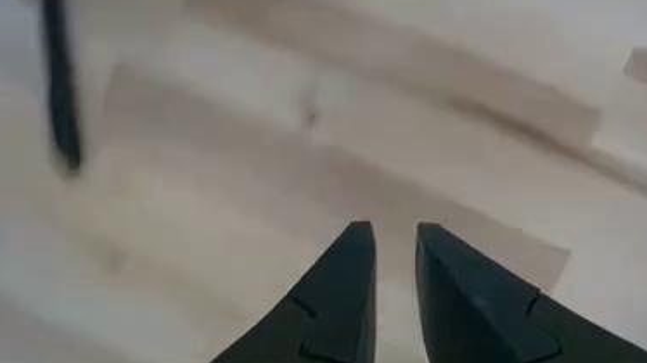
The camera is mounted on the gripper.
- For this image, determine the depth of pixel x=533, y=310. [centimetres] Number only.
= 7.1
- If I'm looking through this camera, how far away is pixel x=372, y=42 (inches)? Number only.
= 9.3
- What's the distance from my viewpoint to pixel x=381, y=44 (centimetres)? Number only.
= 23.6
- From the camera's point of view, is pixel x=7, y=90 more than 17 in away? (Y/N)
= N
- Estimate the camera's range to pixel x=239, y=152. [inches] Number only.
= 10.1
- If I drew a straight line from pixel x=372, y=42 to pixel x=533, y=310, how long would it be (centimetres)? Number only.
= 18.2
